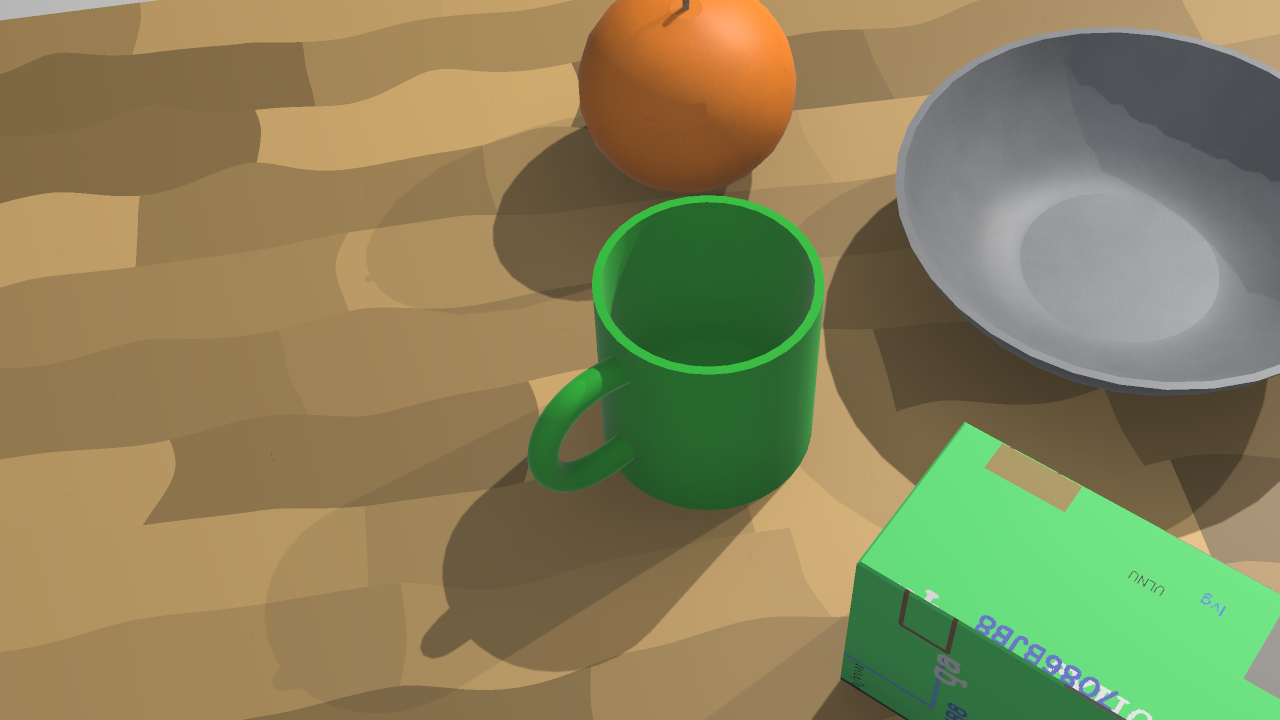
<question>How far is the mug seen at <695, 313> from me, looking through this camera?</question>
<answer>Approx. 60.6 cm.</answer>
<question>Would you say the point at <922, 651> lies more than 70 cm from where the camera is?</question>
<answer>No.</answer>
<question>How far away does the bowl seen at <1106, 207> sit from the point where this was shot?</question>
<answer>Approx. 65.0 cm.</answer>
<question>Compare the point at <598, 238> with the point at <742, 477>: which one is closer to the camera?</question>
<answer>The point at <742, 477>.</answer>
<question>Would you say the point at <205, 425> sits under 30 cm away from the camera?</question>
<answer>No.</answer>
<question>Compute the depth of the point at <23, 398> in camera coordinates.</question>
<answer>Approx. 61.5 cm.</answer>
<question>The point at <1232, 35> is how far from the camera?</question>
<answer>Approx. 71.0 cm.</answer>
